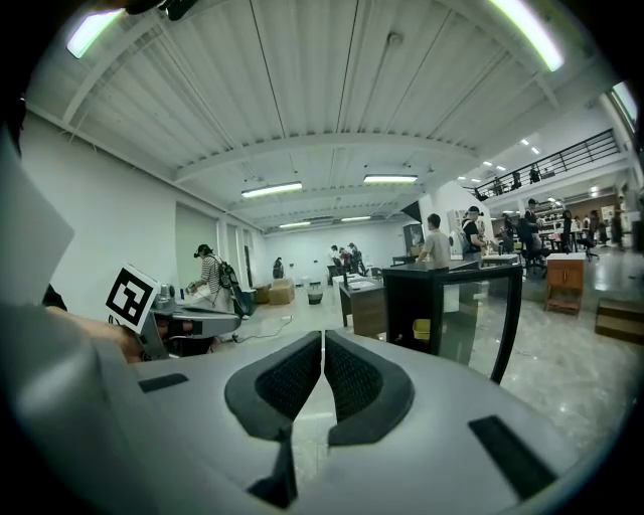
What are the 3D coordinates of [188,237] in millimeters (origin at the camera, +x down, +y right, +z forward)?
(-397, -2892, 2648)

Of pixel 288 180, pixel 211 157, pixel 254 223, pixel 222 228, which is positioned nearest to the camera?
pixel 211 157

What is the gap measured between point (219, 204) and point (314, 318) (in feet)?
11.49

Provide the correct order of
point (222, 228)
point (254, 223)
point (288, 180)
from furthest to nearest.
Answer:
point (254, 223) > point (222, 228) > point (288, 180)

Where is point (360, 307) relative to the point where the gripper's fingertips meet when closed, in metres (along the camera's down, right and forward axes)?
(0.508, 0.423, 1.489)

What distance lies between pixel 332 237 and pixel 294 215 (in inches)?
57.77

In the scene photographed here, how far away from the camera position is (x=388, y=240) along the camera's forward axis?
511.7 cm

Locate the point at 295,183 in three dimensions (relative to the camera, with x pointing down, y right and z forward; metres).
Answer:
(-1.332, -0.502, 2.606)

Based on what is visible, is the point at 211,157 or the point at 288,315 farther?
the point at 288,315

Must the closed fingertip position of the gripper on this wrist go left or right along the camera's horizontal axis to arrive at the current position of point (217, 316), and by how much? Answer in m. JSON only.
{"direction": "left", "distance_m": 0.148}

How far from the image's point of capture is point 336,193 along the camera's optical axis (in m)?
3.77

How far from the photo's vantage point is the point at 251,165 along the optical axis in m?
2.26

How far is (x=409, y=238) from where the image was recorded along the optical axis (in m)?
5.01

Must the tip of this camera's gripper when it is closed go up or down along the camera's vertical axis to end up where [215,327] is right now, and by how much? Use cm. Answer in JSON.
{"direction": "down", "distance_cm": 5.0}

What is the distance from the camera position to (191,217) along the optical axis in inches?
107.83

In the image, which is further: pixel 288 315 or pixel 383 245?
pixel 383 245

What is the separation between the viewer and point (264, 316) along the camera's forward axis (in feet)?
10.55

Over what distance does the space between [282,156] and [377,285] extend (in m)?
2.46

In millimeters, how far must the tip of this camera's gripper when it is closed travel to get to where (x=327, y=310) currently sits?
3362

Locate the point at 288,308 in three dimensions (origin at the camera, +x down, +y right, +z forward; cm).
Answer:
(131.1, -86.8, 366.6)

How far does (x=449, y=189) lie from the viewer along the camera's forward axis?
4.00m

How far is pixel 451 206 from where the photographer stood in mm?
4033

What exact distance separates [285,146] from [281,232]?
346.8cm

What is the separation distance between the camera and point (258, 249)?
5.03m

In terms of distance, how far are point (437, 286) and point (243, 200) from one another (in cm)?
428.0

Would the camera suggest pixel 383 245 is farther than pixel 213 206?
Yes

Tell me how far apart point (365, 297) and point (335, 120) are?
88.32 inches
